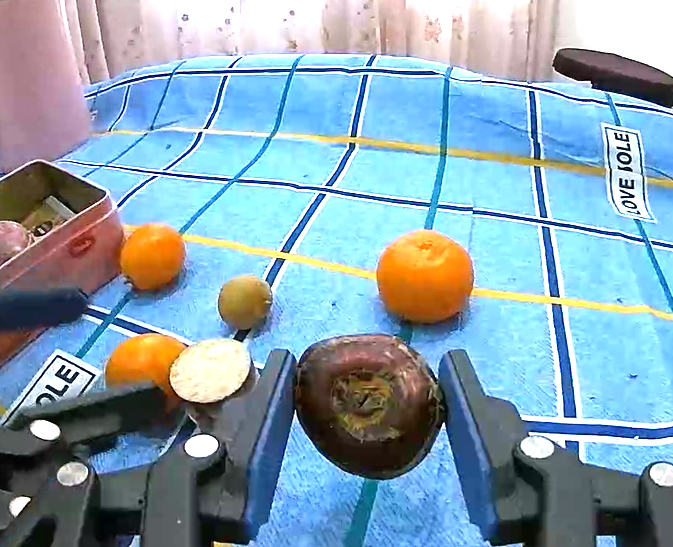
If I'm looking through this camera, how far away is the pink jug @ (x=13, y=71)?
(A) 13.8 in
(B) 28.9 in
(A)
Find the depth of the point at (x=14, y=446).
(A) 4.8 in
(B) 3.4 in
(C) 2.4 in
(B)
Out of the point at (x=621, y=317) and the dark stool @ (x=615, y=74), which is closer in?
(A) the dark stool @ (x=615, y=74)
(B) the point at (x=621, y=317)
(B)
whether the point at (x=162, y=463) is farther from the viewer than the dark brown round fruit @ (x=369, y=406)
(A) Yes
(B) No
(B)
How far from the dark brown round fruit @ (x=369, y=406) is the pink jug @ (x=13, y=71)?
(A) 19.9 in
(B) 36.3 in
(A)
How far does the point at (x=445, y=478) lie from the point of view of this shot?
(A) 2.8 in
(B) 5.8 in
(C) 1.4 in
(B)
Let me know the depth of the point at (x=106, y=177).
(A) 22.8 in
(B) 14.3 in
(B)
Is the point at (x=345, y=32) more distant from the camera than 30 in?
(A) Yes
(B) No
(A)
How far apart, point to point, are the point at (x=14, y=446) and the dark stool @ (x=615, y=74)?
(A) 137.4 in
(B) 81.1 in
(B)
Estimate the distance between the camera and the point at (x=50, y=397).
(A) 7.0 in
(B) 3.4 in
(A)
